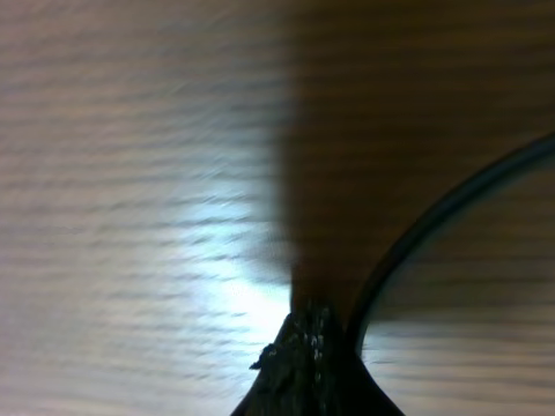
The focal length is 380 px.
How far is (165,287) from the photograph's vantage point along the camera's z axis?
101 mm

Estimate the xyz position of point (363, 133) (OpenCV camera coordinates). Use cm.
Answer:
(1.8, -1.5, 7.5)

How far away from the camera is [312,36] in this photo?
0.229 feet

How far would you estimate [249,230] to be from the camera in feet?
0.29

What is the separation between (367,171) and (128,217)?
58 mm

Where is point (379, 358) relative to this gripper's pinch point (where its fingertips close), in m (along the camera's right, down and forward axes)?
(0.021, 0.006, 0.004)

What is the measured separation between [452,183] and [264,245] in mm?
45

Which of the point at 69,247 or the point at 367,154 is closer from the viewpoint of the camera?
the point at 367,154

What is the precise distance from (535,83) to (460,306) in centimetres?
5.2

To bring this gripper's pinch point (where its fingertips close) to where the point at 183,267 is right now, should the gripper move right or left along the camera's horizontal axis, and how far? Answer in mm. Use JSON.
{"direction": "left", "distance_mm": 30}

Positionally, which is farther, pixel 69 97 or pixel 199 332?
pixel 199 332

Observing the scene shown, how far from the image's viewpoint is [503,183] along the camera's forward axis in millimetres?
74

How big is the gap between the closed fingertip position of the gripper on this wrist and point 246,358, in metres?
0.02

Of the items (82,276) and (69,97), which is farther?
(82,276)

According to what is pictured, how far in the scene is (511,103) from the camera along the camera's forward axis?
6.8cm

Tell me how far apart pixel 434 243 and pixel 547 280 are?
0.03 metres

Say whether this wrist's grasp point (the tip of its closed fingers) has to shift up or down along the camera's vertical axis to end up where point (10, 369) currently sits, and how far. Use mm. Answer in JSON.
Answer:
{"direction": "down", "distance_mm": 18}

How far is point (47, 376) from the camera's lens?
125mm

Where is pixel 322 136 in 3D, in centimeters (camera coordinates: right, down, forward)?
(0.9, -1.5, 7.7)

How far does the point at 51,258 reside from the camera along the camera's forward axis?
0.10m

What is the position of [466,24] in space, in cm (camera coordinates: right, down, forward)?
(3.4, -3.3, 6.4)

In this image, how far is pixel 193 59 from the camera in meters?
0.08

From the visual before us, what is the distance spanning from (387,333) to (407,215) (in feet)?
0.11

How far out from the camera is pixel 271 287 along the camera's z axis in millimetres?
95

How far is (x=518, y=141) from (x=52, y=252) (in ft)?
0.38
